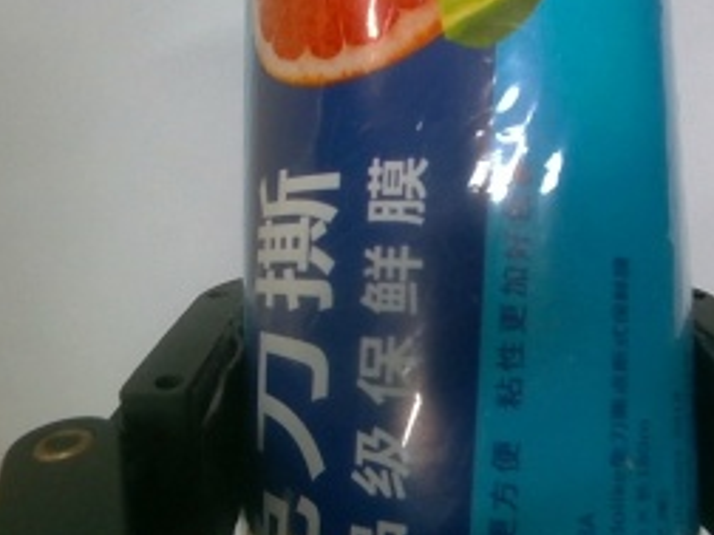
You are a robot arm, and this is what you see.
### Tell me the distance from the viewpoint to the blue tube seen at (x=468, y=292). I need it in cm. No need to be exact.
I'd estimate 5cm.

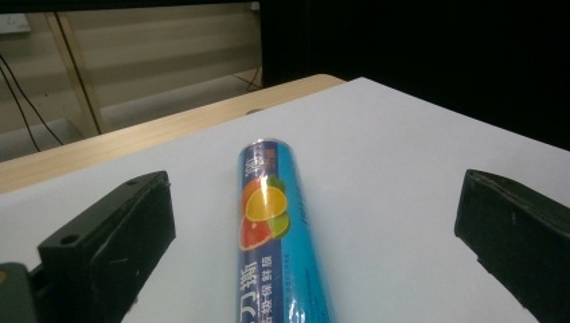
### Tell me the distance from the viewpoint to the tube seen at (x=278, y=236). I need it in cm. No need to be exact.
I'd estimate 19cm.

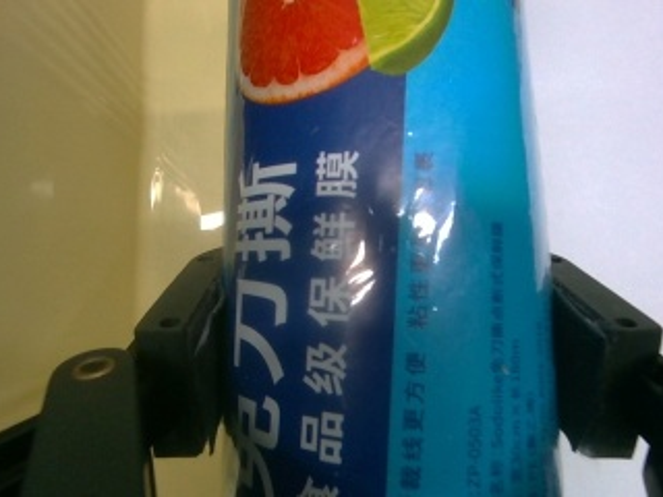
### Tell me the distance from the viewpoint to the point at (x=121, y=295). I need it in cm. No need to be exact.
I'd estimate 27cm.

